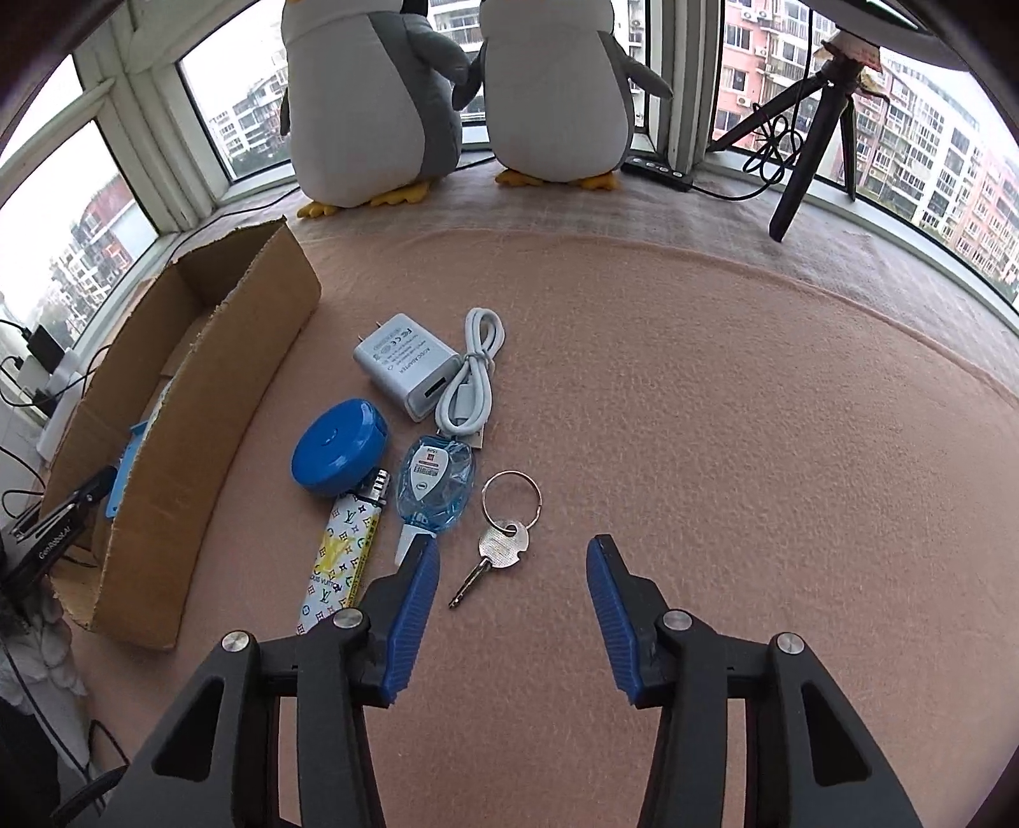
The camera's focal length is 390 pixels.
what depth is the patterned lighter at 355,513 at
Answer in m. 0.154
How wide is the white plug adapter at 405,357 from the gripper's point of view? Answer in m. 0.035
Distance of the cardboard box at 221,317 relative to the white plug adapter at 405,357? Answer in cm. 10.4
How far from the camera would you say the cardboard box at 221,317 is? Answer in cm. 15.2
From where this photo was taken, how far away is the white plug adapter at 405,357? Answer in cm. 17.4
